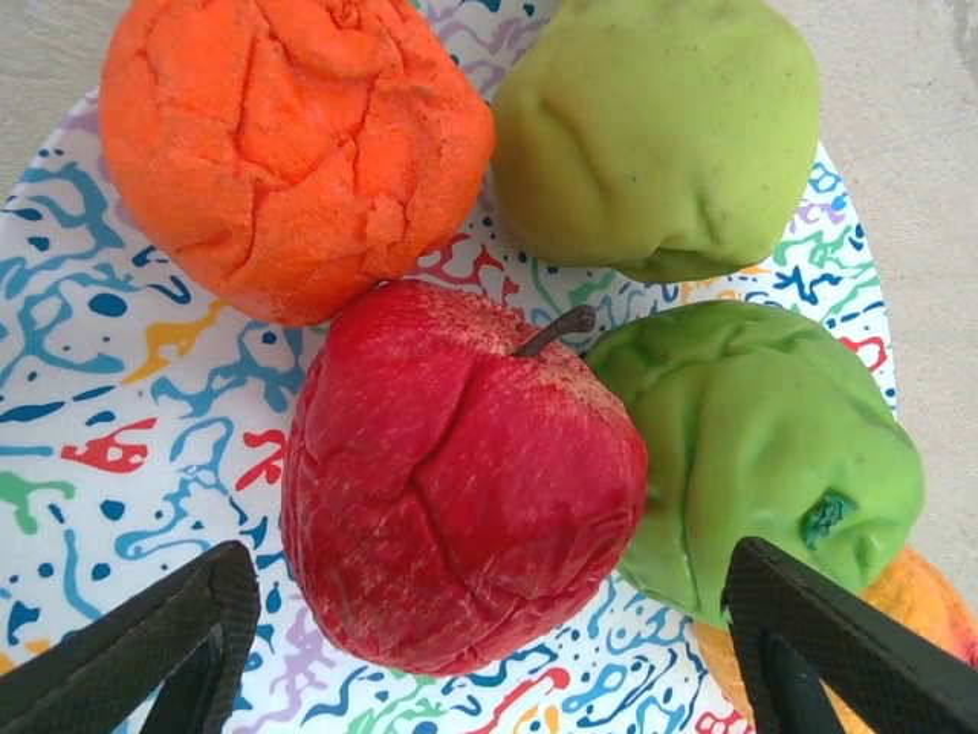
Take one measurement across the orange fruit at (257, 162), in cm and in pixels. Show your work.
Physical size ≈ 5.5 cm
Edge pixels: (106, 162), (486, 162)
Size in pixels = 486 − 106 = 380 px
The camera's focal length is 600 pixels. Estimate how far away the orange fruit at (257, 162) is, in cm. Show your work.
Depth = focal length × physical size ÷ size in pixels = 600 × 5.5 ÷ 380 = 8.7 cm
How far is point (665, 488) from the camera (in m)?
0.111
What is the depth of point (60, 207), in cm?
10.9
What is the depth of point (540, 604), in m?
0.088
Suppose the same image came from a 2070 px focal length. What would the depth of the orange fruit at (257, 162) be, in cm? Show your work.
Depth = focal length × physical size ÷ size in pixels = 2070 × 5.5 ÷ 380 = 30.0 cm
